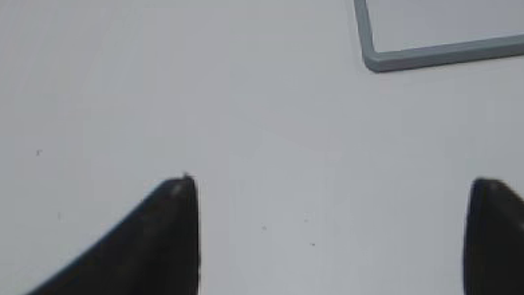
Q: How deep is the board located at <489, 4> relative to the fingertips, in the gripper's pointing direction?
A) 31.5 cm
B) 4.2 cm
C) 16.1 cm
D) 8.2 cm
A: A
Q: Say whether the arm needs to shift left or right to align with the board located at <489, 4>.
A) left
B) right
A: B
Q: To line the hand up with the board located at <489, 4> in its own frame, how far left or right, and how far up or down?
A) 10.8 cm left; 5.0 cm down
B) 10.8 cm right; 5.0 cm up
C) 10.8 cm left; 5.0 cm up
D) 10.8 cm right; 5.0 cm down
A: D
